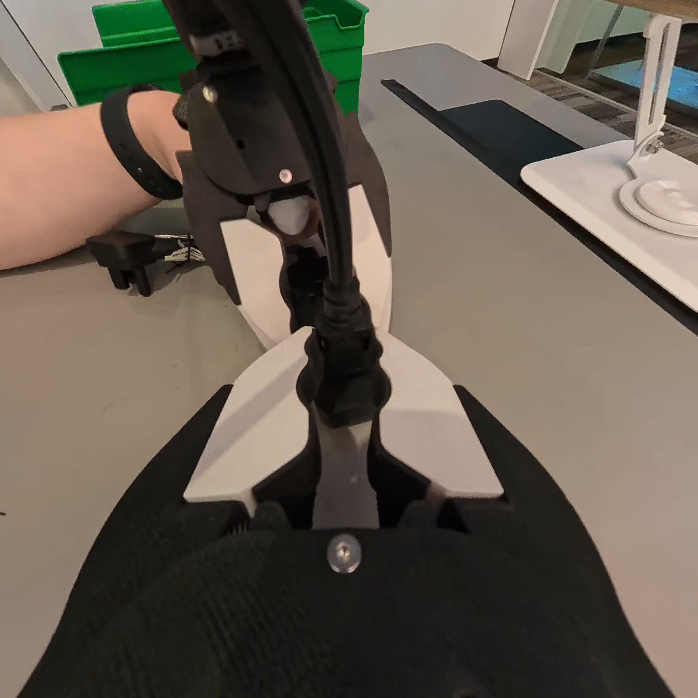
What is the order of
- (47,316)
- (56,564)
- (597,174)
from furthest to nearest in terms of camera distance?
(597,174), (47,316), (56,564)

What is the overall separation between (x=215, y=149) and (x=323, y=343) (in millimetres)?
100

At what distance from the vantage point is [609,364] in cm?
18.4

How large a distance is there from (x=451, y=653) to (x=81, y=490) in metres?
0.199

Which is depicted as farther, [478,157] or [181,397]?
[478,157]

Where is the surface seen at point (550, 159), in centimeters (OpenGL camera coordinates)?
(21.3, 20.1, -30.9)

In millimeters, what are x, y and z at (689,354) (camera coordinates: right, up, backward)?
(215, -3, -185)

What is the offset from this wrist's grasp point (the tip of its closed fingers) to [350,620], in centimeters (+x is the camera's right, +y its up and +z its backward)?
(0.1, -4.6, 10.3)

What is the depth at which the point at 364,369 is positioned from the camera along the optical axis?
14.3cm

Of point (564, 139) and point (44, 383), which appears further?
point (564, 139)

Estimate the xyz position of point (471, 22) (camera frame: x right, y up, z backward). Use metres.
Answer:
(0.978, 2.600, -2.333)

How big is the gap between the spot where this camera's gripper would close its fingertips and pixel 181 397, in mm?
117

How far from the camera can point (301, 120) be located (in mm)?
56

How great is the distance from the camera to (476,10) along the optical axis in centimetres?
228.2

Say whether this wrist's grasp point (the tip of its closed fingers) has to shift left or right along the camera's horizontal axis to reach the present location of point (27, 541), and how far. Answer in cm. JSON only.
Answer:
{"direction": "left", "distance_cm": 15.8}

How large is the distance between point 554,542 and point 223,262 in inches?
6.22

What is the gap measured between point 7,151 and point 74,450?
0.197 meters

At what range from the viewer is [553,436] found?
0.530ft

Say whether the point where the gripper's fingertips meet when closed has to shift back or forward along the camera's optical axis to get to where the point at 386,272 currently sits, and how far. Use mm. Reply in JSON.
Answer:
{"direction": "forward", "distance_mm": 19}

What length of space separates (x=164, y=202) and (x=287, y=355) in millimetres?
293

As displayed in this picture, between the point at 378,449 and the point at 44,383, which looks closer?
the point at 378,449

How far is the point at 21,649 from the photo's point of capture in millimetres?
123

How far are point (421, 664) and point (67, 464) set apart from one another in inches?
8.27

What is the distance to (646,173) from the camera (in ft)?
0.920

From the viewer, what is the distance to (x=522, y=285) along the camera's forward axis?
221 millimetres

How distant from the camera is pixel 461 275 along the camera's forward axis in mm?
230

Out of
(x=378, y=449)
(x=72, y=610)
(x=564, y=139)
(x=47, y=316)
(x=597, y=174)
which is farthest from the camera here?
(x=564, y=139)
